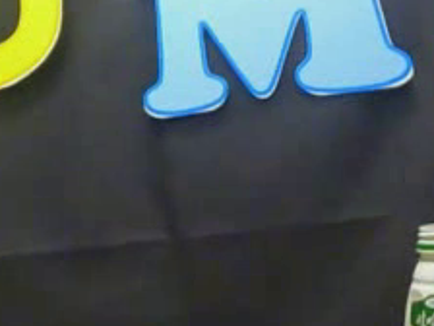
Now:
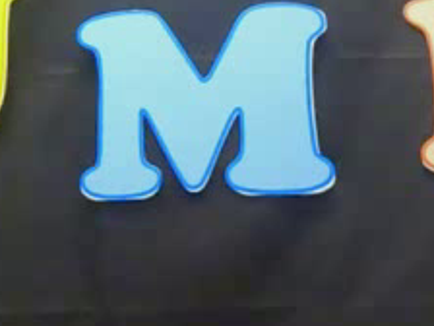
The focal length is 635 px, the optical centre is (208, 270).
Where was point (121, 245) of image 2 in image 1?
[191, 164]
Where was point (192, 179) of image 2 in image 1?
[261, 84]
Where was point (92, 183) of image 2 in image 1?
[155, 100]
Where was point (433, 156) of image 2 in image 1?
out of view
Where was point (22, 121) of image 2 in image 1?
[81, 50]
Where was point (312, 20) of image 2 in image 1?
out of view
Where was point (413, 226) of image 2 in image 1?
out of view
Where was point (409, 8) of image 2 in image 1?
out of view
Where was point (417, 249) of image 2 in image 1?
out of view
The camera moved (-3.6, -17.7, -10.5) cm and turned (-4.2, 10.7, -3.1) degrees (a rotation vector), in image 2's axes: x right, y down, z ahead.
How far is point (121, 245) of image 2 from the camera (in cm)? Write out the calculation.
Match in image 1: (191, 164)
Lens distortion: too large to triangulate
Estimated depth ≈ 86.9 cm
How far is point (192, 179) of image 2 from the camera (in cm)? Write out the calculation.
Match in image 1: (261, 84)
Lens distortion: too large to triangulate
Estimated depth ≈ 84.6 cm
